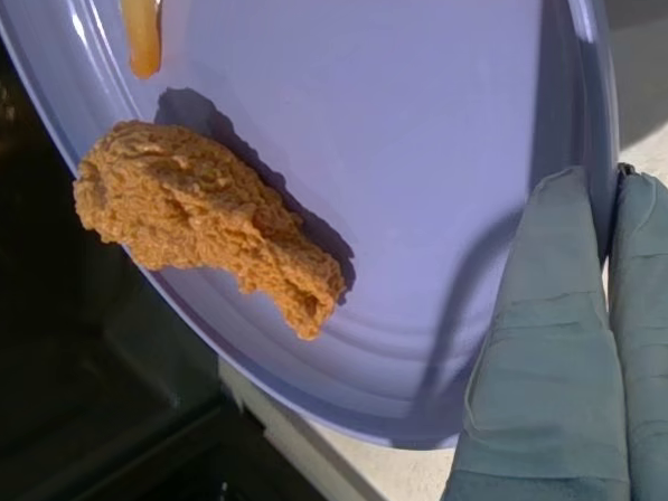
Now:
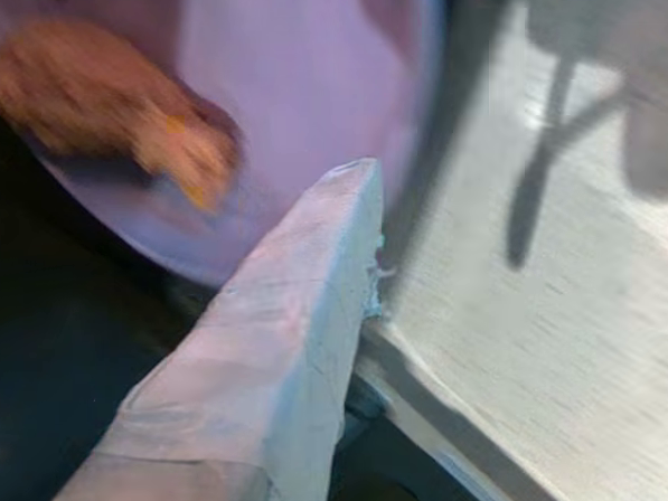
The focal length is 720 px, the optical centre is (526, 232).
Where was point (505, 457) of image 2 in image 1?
[318, 435]
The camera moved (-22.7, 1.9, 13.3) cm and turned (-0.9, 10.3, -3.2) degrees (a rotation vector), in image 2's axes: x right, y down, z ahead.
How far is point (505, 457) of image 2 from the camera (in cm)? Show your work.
In image 1: (318, 435)
Lens distortion: small
With the camera's turn undone = (318, 435) rotated by (0.9, -10.3, 3.2) degrees = (158, 421)
Parallax in x = 158 - 505 = -347 px
Pixels from centre = 158 - 526 = -368 px
Depth = (focal length * move right - pixels from centre * move ahead) / parallax = (720 * (-22.7) - (-368) * 13.3) / (-347) = (-16344 - (-4894.4)) / (-347) = -11449.6 / (-347) = 33.0 cm
